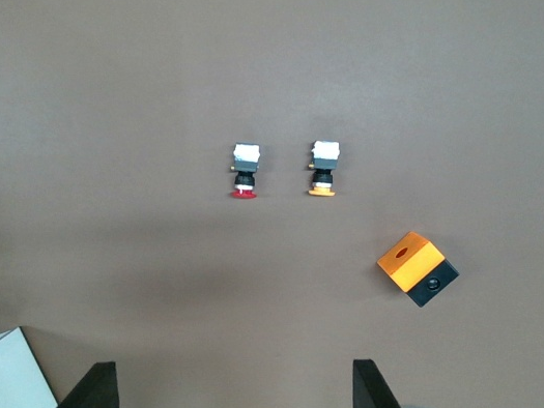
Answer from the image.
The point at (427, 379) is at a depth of 65 centimeters.
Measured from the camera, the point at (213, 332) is 64 centimeters away.
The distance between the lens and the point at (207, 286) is 63 centimeters.
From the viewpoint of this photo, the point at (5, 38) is 58 centimeters away.
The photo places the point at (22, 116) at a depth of 59 centimeters.
